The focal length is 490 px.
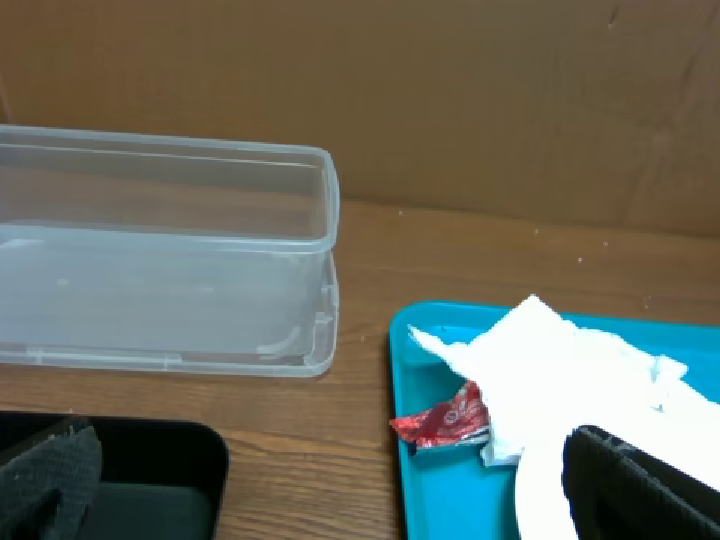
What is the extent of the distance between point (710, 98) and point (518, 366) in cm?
42.6

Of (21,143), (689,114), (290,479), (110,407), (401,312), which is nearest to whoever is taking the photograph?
(290,479)

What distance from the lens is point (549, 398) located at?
0.31 metres

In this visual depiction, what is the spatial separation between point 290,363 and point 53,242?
0.550 ft

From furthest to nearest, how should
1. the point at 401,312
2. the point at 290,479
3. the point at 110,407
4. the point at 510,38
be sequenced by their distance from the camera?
1. the point at 510,38
2. the point at 401,312
3. the point at 110,407
4. the point at 290,479

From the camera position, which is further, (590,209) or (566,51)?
(590,209)

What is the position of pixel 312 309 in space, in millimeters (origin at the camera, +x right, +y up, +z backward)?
(-32, -26, -321)

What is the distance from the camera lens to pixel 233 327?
12.89 inches

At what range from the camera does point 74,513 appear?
8.3cm

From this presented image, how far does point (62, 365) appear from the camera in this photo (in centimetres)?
32.0

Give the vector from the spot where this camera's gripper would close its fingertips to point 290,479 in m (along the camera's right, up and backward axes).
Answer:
(-0.033, -0.082, -0.173)

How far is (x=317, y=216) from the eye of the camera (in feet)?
1.25

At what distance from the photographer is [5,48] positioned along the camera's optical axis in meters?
0.56

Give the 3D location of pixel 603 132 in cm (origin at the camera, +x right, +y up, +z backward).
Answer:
(27.9, 15.8, -57.2)

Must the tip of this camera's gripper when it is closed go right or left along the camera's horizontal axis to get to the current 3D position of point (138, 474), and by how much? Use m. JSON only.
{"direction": "left", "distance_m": 0.111}

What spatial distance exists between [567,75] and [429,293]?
0.30m

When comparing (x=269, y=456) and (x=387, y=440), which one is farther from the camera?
(x=387, y=440)

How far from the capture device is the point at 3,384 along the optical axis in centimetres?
30.0

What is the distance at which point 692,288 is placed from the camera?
0.52 m

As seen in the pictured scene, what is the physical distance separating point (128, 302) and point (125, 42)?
39.1 centimetres

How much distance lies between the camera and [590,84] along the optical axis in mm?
545

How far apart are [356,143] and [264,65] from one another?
138 millimetres

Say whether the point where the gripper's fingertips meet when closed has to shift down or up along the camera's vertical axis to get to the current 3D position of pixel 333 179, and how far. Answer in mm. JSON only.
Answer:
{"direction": "up", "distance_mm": 103}

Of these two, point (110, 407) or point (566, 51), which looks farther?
point (566, 51)

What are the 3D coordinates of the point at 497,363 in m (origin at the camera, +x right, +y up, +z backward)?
(0.096, -0.066, -0.346)

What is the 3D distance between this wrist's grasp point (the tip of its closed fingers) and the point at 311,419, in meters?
0.22

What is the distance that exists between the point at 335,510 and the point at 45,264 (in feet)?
0.73
